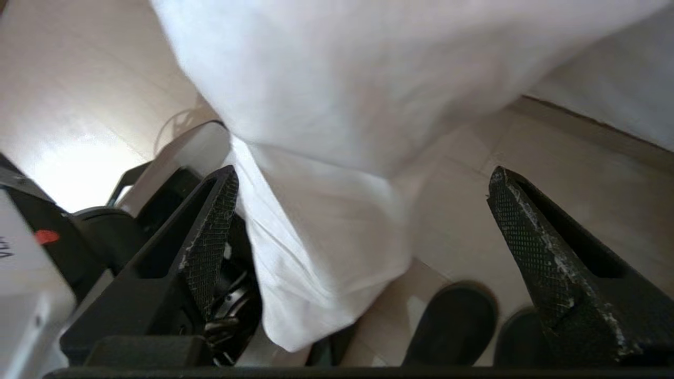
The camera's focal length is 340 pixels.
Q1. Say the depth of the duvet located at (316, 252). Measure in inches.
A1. Looks like 5.6 in.

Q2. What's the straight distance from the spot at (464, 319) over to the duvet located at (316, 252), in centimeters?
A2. I'd say 53.3 cm.

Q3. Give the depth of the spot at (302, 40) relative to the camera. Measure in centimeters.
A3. It's about 9.5 cm away.

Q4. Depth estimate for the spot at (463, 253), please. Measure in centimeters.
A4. I'd estimate 62.5 cm.

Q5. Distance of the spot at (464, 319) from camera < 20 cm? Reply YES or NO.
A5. NO

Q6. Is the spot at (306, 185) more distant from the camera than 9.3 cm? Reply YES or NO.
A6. YES

